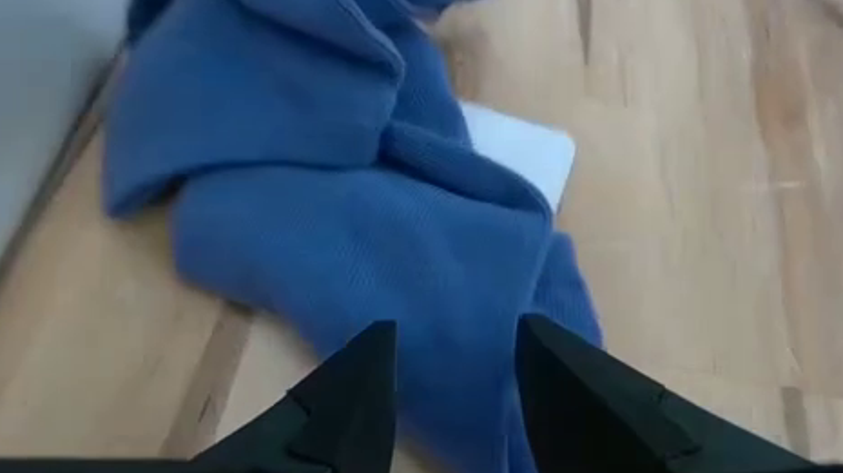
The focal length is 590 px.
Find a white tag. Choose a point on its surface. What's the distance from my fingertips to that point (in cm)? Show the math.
Where the fingertips would meet: at (463, 349), depth ~ 11.0 cm
White tag: at (523, 149), depth ~ 15.9 cm
Forward = object depth - fingertip depth = 15.9 - 11.0 = 4.9 cm
Right of the fingertips ~ 2.1 cm
Down from the fingertips ~ -4.5 cm
Total distance = sqrt(forward**2 + right**2 + down**2) = sqrt(4.9**2 + 2.1**2 + (-4.5)**2) = 7.0 cm
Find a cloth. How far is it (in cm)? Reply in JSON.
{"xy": [350, 185], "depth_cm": 12.7}
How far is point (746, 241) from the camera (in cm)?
15.5
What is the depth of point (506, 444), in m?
0.111
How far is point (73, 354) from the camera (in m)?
0.130
